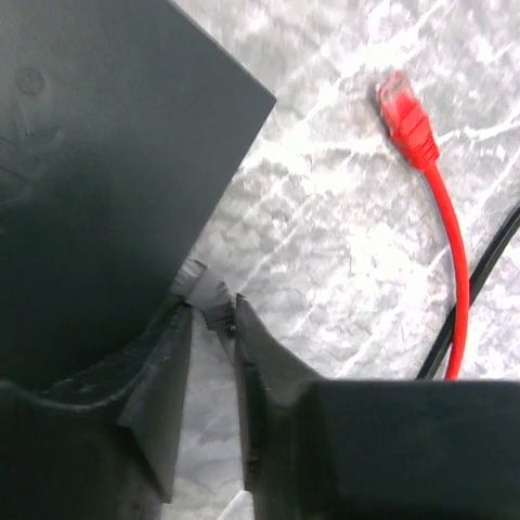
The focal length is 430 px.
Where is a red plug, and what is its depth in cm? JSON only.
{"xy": [405, 118], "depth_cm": 16.1}
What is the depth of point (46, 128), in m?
0.09
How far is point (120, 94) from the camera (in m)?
0.10
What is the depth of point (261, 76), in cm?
14.4
